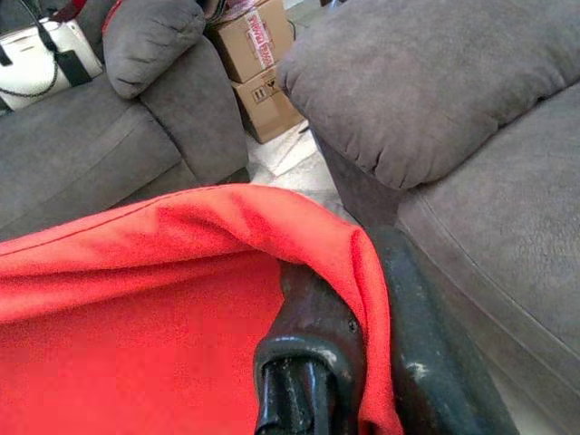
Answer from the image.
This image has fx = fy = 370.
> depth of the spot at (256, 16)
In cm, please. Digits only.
110.4
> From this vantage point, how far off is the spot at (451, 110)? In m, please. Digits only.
0.407
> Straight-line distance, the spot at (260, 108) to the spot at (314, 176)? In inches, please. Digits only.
12.6
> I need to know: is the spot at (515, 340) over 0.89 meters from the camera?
no
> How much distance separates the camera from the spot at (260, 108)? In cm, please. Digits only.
126.4
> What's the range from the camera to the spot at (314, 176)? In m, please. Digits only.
1.166
